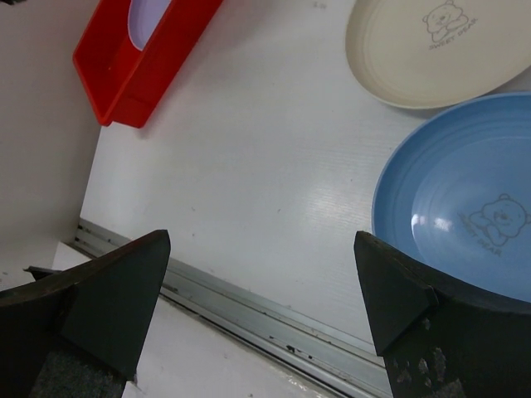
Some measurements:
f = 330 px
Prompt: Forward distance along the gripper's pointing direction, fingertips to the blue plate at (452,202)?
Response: 0.102 m

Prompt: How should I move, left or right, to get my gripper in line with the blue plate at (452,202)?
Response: Right

